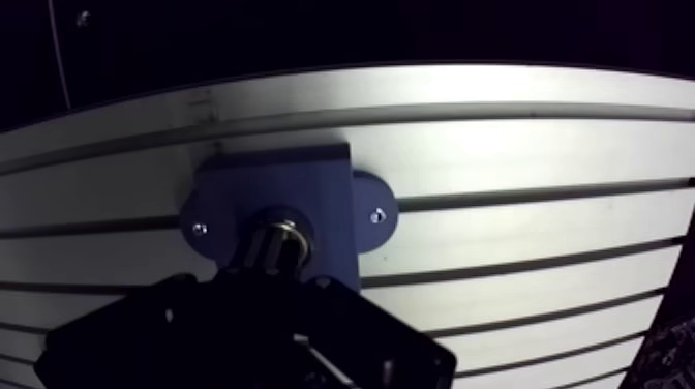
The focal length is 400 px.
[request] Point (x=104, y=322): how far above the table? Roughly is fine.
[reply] 112 millimetres
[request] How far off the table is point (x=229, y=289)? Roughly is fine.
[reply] 96 millimetres
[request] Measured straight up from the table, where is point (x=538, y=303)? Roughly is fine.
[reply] 0 millimetres
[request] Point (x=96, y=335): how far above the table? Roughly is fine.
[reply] 118 millimetres
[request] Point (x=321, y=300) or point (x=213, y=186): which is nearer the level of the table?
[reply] Point (x=213, y=186)
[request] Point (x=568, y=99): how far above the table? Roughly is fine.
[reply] 0 millimetres
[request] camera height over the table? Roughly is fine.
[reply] 190 millimetres
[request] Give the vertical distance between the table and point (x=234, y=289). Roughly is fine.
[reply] 96 millimetres
